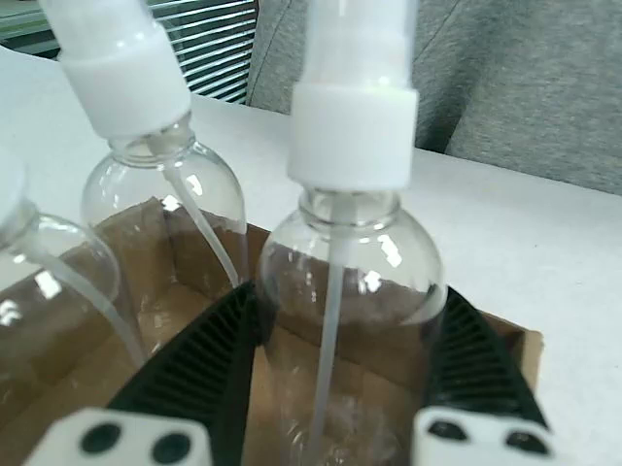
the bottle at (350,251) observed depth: 0.102 m
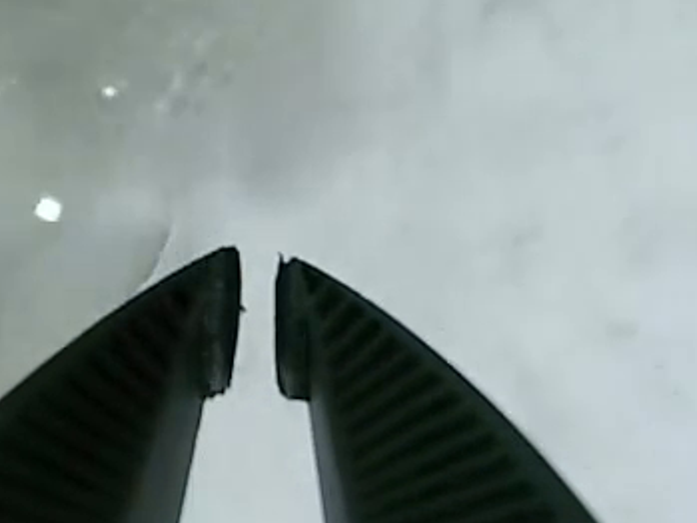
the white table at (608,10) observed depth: 0.134 m
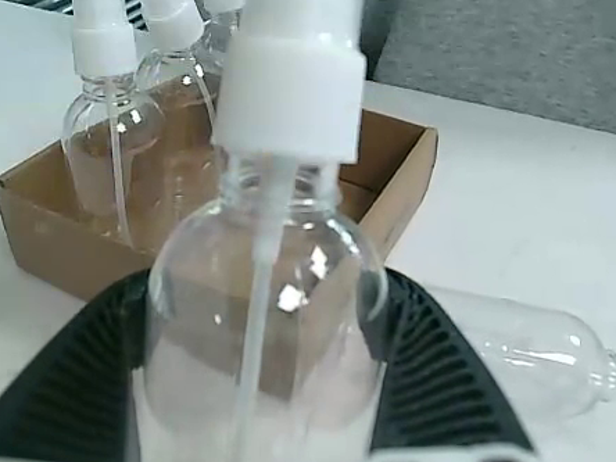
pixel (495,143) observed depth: 0.404 m
